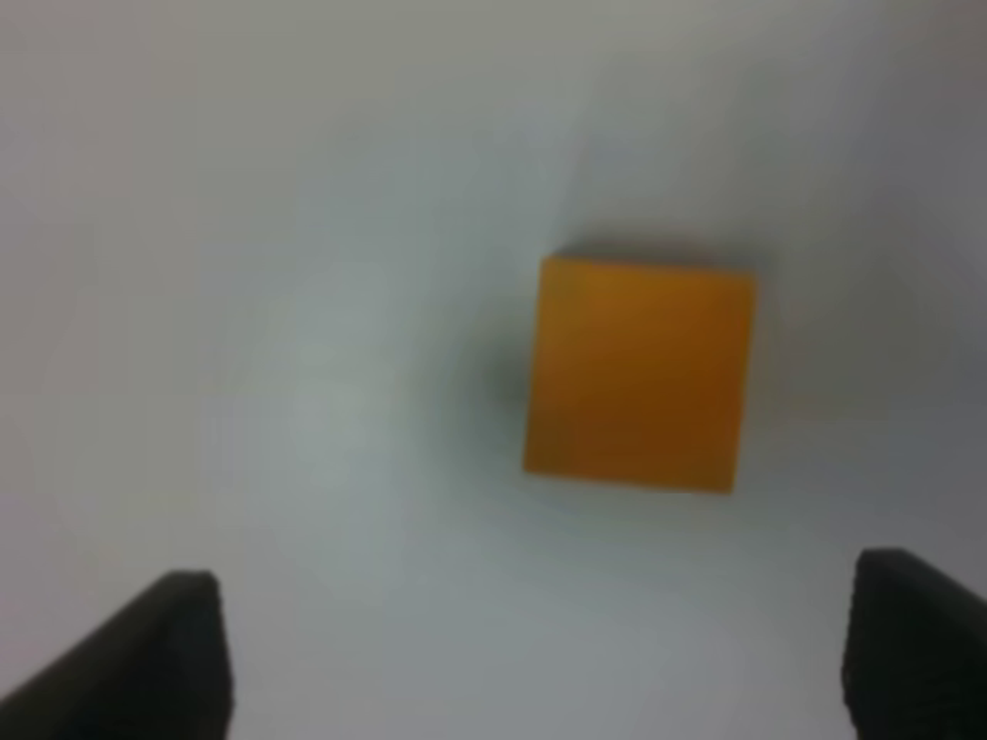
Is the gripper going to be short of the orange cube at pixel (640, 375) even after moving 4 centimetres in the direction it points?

yes

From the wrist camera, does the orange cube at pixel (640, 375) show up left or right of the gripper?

The orange cube at pixel (640, 375) is positioned to the gripper's right.

